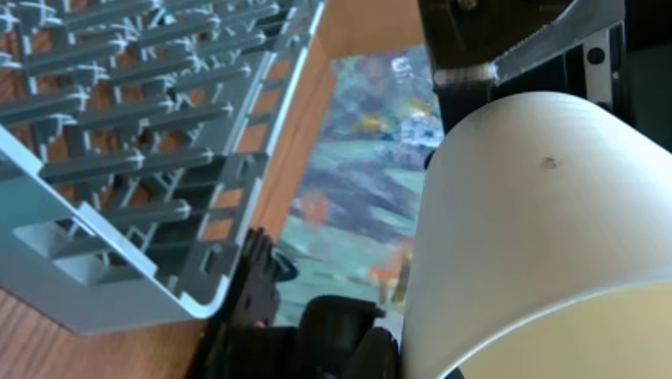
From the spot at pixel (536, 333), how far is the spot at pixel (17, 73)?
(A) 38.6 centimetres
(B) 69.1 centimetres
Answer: (A) 38.6 centimetres
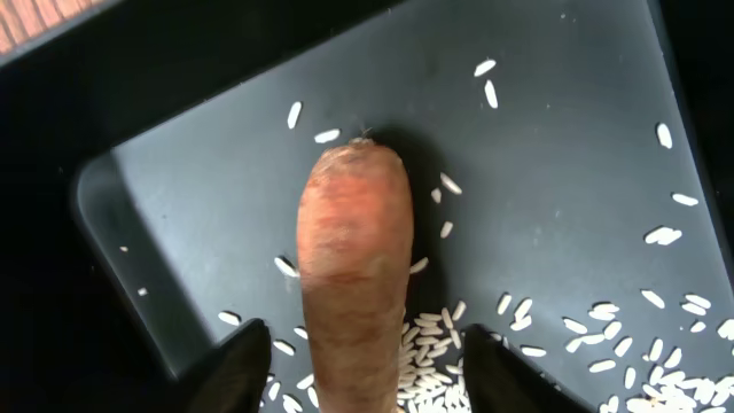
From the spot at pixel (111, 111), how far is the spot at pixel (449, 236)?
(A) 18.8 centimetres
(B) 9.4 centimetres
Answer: (B) 9.4 centimetres
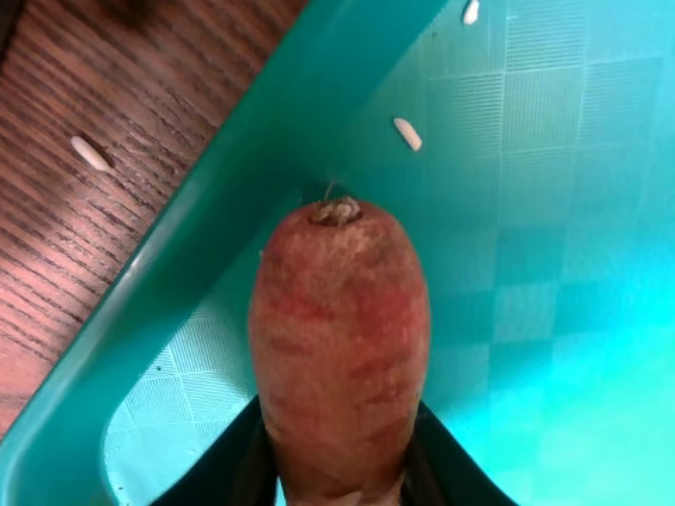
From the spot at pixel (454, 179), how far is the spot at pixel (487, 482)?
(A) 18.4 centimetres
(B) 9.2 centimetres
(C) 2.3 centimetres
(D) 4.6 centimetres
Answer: (D) 4.6 centimetres
